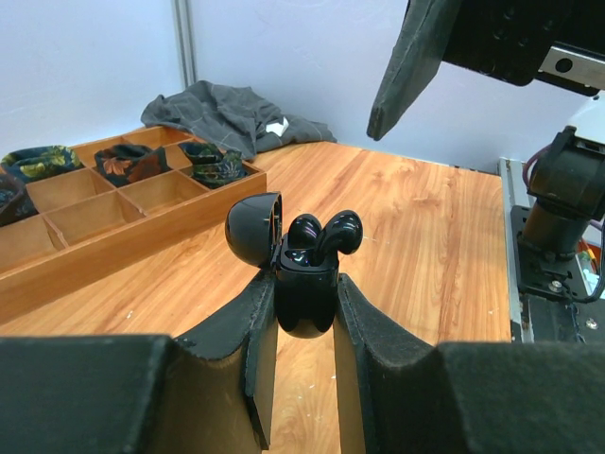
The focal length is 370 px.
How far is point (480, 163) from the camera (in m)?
0.755
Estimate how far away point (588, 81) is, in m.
0.149
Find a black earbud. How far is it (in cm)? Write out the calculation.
Pixel: (341, 235)
Endpoints: (317, 243), (362, 227)
Apparent size = sqrt((362 - 317)^2 + (243 - 227)^2) = 48 px
Real size: about 1.5 cm
Distance = focal length * real size / apparent size = 370 * 1.5 / 48 = 11.6 cm
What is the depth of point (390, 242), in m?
0.481
